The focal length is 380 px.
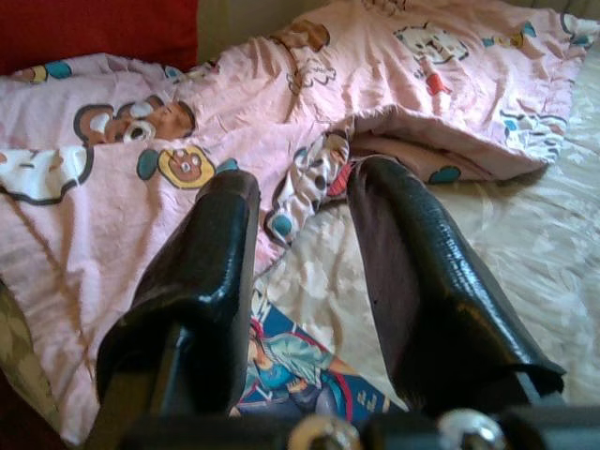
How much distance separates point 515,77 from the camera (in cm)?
83.2

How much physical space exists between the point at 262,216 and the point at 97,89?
40.4cm

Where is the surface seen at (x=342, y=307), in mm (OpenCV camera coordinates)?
(53, 101, 448)

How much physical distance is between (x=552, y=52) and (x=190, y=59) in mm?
878

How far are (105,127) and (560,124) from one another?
0.83m

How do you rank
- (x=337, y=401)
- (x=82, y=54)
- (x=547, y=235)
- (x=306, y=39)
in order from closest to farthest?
(x=337, y=401)
(x=547, y=235)
(x=82, y=54)
(x=306, y=39)

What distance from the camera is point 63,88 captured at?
0.61 m

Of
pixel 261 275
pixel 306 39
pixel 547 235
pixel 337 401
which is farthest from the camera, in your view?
pixel 306 39

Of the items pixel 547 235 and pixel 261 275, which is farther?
pixel 547 235

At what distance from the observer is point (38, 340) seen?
40.0 cm

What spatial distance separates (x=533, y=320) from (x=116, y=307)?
48.3 cm

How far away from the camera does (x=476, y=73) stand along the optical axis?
83.4 cm

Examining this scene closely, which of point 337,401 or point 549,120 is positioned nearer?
point 337,401

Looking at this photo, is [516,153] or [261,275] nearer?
[261,275]

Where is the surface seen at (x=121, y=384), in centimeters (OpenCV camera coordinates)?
(-3.1, 2.8, 6.5)

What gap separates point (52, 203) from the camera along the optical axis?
0.46 metres

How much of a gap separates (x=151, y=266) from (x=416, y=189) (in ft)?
0.19

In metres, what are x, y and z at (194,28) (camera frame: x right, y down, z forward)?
(-0.230, -0.429, 0.835)

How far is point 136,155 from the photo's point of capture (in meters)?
0.53

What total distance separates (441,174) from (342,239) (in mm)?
206

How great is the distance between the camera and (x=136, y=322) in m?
0.07

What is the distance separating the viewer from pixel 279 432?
0.05 meters

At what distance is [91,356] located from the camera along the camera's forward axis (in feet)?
1.24
